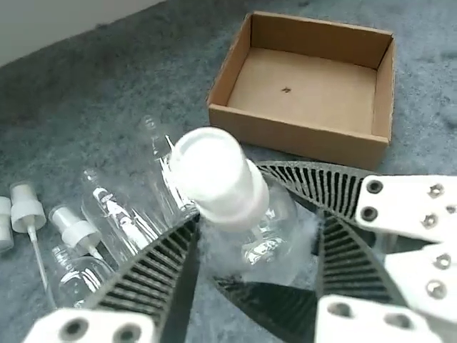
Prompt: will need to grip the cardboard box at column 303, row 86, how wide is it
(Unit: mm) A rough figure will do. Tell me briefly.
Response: Close to 158 mm.

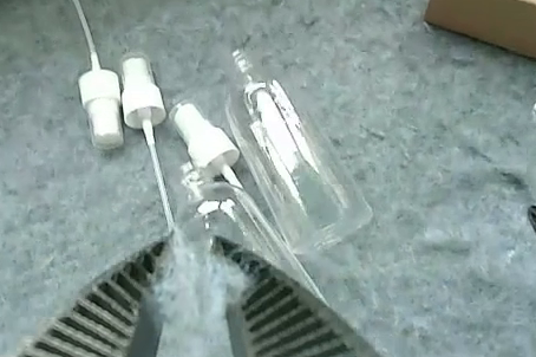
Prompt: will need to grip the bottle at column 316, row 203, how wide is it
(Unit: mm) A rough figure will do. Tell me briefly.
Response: Close to 42 mm.

